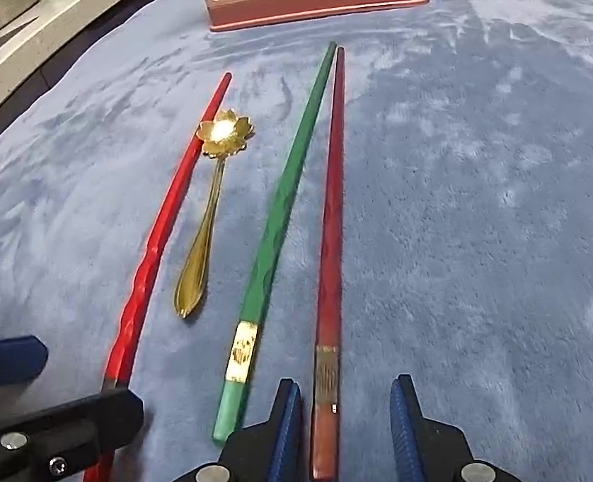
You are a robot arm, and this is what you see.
[INFO] how much farther the spot at (421,139) is than the spot at (231,481): 11.2 centimeters.
[INFO] the spot at (542,421) or the spot at (5,72) farther away: The spot at (5,72).
[INFO] Distance (the spot at (421,139), the spot at (49,122)): 29.6 centimeters.
[INFO] closer: the spot at (49,122) or the spot at (235,305): The spot at (235,305).
[INFO] the spot at (376,253) z-depth: 15.1 centimeters.
[INFO] 3D distance between the spot at (235,305) and the spot at (231,481): 8.2 centimeters.
